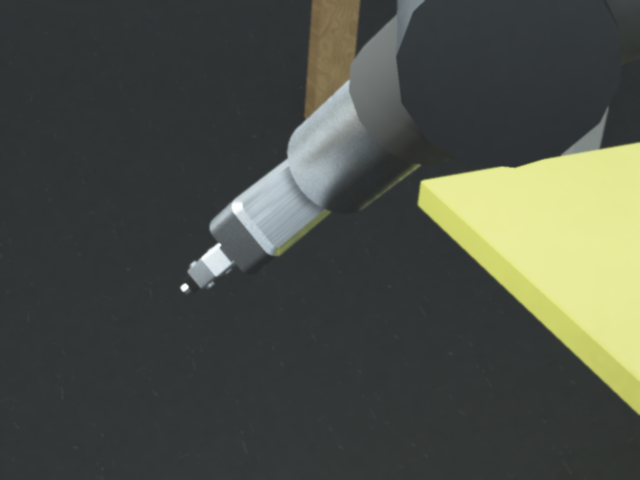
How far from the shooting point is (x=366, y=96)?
52.4 cm

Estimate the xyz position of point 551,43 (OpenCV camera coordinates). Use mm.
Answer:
(90, -76, 450)

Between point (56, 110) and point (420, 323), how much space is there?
1.060 meters

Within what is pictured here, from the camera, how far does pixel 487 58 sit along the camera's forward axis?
1.491ft

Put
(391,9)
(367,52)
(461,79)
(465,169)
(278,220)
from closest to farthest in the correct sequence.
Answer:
(461,79) → (367,52) → (278,220) → (465,169) → (391,9)

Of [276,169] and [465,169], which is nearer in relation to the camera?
[276,169]

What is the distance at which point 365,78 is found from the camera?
0.523m

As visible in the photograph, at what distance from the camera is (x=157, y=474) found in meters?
1.606

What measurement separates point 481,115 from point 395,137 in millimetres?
64

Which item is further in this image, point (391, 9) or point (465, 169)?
point (391, 9)

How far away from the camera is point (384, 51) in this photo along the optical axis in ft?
1.682

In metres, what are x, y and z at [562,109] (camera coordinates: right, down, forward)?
(0.097, -0.052, 0.464)

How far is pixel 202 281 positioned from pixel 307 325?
1310 mm

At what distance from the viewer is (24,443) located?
5.384ft

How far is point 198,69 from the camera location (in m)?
2.820

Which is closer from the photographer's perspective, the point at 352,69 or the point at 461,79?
the point at 461,79

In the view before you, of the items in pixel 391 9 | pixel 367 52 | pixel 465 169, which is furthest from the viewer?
pixel 391 9

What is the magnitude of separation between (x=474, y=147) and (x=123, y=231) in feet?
5.676

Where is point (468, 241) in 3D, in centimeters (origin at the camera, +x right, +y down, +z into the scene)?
(13.6, 0.1, 106.2)

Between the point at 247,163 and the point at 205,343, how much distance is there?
636mm

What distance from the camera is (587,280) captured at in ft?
3.235

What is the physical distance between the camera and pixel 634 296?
38.18 inches

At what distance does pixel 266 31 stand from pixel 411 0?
2.650m
